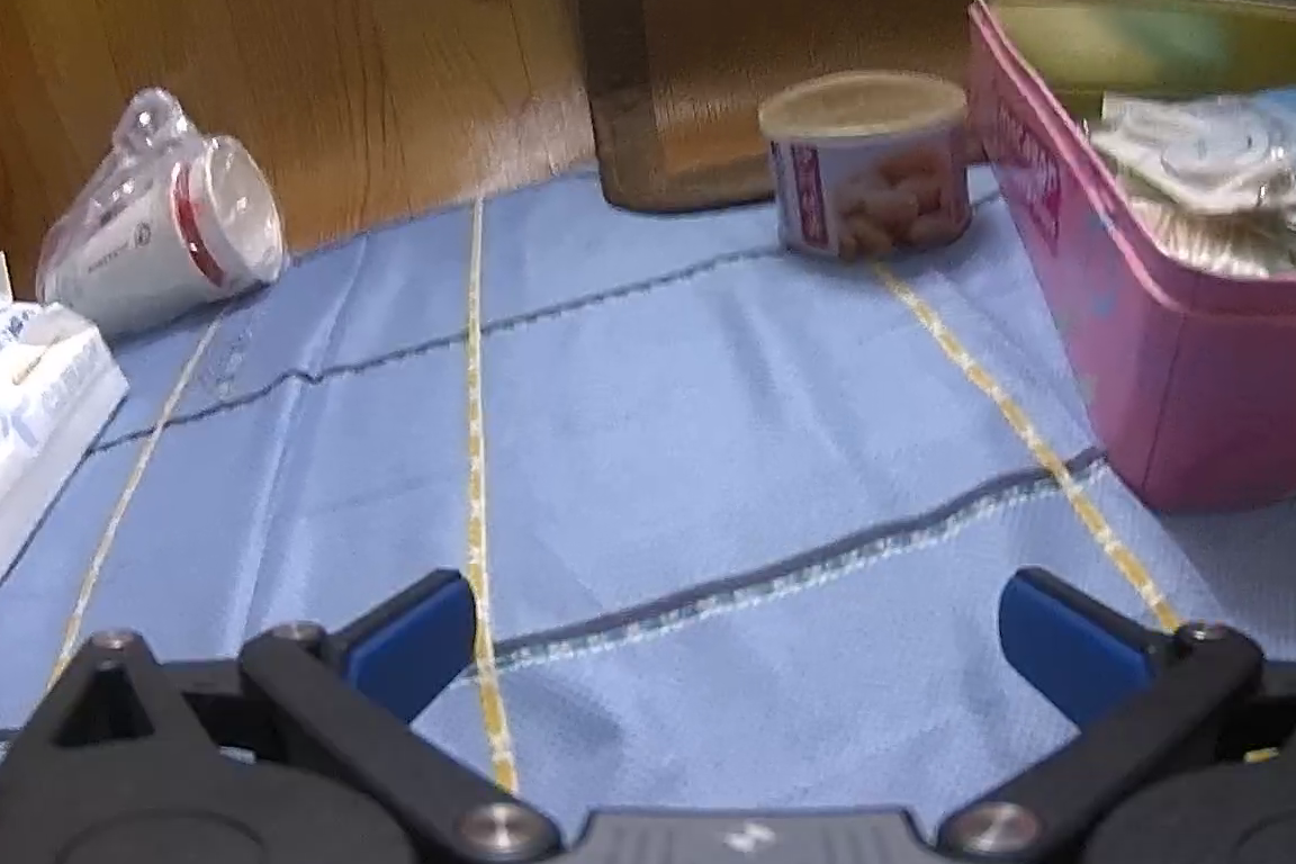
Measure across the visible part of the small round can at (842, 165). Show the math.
True span ≈ 7.5 cm
Edge pixels: (772, 169), (965, 160)
Span in the image = sqrt((965 - 772)^2 + (169 - 160)^2) = 193 px
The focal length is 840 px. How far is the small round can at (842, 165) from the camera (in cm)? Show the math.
Depth = focal length * true span / span in the image = 840 * 7.5 / 193 = 32.6 cm
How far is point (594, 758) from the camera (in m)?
0.162
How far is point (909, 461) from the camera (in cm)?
22.4
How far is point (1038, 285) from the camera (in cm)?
28.9
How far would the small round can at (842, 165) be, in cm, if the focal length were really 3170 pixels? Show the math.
Depth = focal length * true span / span in the image = 3170 * 7.5 / 193 = 123.2 cm
